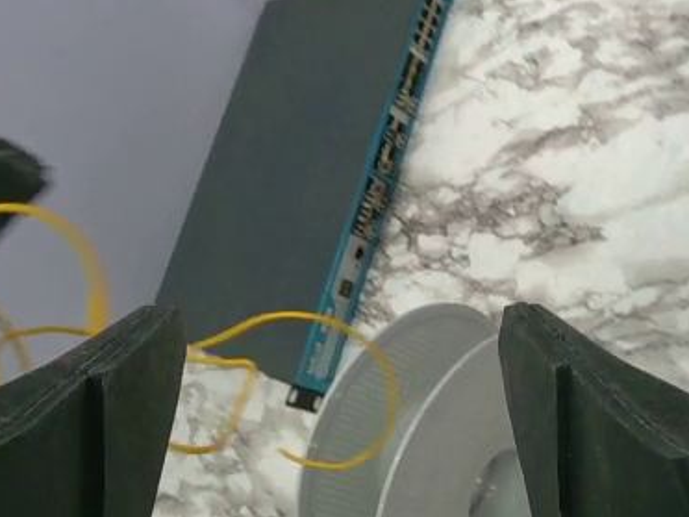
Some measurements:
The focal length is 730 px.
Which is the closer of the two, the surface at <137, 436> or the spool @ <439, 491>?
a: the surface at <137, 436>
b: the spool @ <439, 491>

a

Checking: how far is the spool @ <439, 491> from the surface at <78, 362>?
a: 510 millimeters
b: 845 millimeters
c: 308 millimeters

c

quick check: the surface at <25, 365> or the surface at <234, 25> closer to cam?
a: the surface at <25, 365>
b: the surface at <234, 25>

a

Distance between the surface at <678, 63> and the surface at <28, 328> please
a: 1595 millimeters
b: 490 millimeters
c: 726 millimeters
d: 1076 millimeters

c

